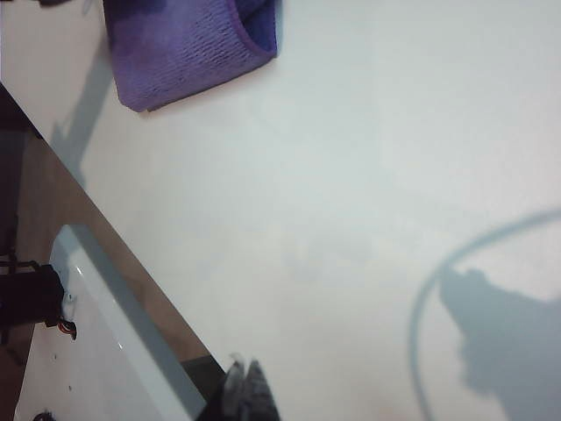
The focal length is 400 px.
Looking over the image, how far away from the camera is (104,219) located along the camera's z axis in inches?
16.47

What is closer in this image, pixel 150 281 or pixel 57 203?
pixel 150 281

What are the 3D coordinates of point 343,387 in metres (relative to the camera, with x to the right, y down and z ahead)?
(0.029, 0.091, 0.205)

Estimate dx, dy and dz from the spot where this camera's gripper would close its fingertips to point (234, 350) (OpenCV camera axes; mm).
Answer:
(-24, 55, 166)

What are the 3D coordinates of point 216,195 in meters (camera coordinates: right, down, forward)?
(-0.046, -0.010, 0.269)

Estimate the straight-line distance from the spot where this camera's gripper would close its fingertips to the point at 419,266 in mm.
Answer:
105

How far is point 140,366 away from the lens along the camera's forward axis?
355mm

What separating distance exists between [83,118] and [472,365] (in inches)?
15.94

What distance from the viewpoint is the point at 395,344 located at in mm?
184

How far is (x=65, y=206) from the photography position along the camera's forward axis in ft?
8.484

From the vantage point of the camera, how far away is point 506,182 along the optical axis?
151mm

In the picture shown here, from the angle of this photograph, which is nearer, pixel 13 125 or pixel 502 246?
pixel 502 246

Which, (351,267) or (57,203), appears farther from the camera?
(57,203)

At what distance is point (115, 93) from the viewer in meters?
0.360

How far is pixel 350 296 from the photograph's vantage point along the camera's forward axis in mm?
200

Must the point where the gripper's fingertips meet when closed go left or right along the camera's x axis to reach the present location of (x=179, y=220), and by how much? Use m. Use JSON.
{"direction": "left", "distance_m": 0.071}

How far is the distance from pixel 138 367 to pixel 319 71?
0.299 metres

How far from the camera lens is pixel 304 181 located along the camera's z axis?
0.217m

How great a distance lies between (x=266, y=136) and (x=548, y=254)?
152 millimetres

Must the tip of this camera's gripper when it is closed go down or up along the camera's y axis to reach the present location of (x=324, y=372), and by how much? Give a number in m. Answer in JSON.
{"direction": "down", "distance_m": 0.049}

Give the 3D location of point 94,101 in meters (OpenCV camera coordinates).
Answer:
(-0.186, -0.105, 0.391)

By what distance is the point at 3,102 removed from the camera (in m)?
2.743

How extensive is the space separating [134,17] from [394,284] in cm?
24.3

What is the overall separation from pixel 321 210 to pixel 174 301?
0.160 meters

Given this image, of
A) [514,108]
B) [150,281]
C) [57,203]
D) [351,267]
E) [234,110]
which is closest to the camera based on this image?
[514,108]

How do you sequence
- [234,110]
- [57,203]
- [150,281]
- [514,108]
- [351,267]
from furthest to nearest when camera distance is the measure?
[57,203], [150,281], [234,110], [351,267], [514,108]

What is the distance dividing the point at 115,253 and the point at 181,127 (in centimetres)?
20.5
